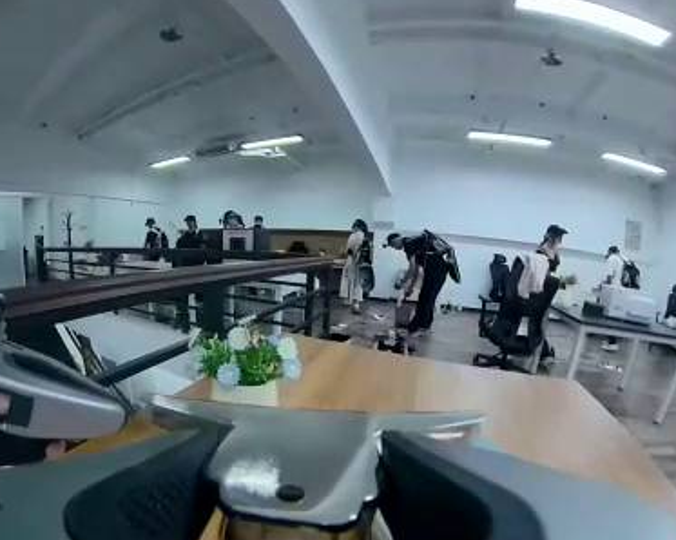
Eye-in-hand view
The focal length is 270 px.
Operator: How much farther away does the point at x=135, y=191 sit than the point at x=67, y=267 (centimetres)? Leave out the unit.
Robot: 175
Operator: How much farther away does the point at x=377, y=211 sit than the point at x=510, y=93 (centimetres)? Leave out the unit.
Robot: 222
Operator: How much farther away does the point at x=301, y=240 sit than the point at x=504, y=86 (centimetres)? Leave out the unit.
Robot: 246
Operator: The point at x=301, y=240 and the point at x=135, y=191: distance (centimetres)? Leave out the unit.
Robot: 385
Operator: what depth is the point at x=176, y=314 at
In centimetres, please. Leave out the unit.
Robot: 264
